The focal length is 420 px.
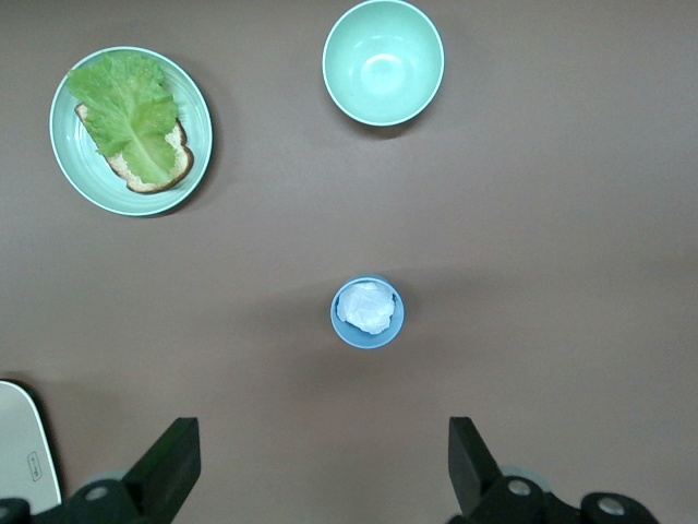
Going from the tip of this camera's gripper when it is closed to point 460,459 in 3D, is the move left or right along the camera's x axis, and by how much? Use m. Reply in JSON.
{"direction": "right", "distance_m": 0.045}

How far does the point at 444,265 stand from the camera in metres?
0.55

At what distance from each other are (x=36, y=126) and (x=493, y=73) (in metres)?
0.58

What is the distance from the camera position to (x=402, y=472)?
1.943 ft

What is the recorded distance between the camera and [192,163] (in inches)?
20.91

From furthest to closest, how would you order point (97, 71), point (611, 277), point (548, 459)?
point (548, 459) > point (611, 277) > point (97, 71)

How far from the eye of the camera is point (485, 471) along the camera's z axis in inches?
4.51

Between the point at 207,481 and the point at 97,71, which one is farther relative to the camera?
the point at 207,481

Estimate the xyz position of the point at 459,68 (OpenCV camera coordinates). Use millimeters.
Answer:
(132, -245, 518)

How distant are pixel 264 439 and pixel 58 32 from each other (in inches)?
23.32

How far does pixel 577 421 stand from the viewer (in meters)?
0.58

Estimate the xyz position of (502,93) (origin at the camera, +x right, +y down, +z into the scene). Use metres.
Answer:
(0.186, -0.215, 0.521)

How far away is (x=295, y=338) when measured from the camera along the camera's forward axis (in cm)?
57.0

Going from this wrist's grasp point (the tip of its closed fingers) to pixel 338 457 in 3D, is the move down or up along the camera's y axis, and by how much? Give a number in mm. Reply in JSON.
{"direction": "down", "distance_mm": 206}

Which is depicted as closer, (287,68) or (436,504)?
(287,68)

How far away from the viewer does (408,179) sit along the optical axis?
0.54 meters

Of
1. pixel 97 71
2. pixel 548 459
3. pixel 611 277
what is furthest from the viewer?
pixel 548 459

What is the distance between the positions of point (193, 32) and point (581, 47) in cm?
47.8

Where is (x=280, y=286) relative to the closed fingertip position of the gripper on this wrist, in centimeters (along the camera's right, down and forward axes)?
(-8.5, -3.6, 39.7)

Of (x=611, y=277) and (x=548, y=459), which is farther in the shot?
(x=548, y=459)

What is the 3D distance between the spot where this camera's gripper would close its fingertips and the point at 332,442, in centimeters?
46.3

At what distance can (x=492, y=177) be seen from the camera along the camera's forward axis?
535 mm

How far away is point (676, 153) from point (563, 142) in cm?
14.2

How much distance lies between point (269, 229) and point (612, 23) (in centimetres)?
49.0

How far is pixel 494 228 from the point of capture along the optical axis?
1.783 ft

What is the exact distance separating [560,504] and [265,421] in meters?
0.54

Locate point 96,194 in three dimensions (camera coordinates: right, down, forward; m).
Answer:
(-0.326, -0.092, 0.534)
